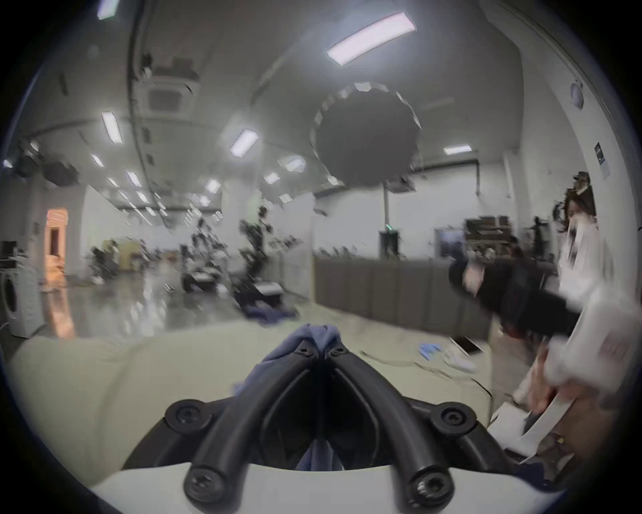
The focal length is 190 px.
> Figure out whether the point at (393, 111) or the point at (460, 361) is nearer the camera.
the point at (460, 361)
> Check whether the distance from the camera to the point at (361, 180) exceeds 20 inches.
yep
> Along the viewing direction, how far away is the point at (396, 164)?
45.9 inches
